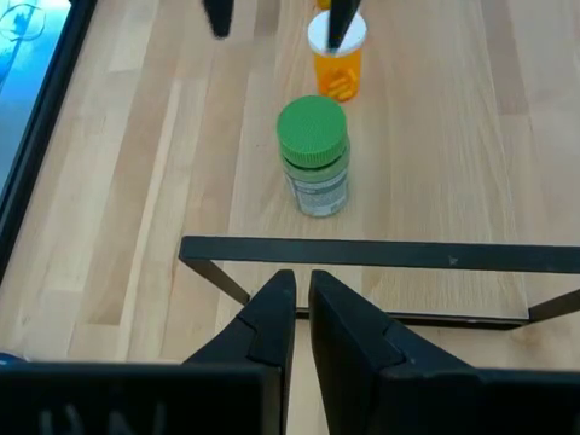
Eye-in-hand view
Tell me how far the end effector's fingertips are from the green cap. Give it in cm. 15.8
